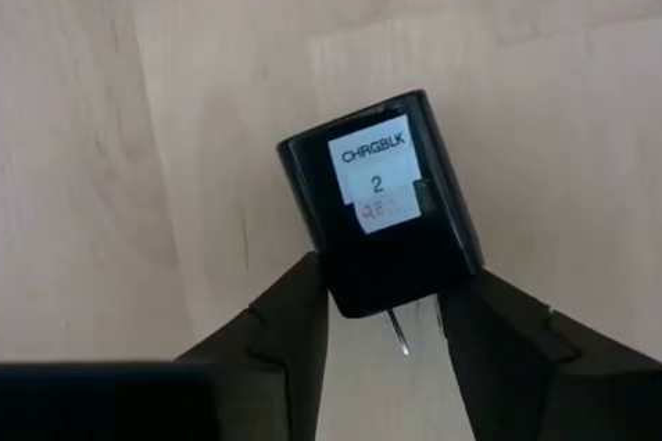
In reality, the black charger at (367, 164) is 3.0 cm wide.
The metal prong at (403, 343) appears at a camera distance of 12.5 cm.
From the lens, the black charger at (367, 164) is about 8.5 cm away.
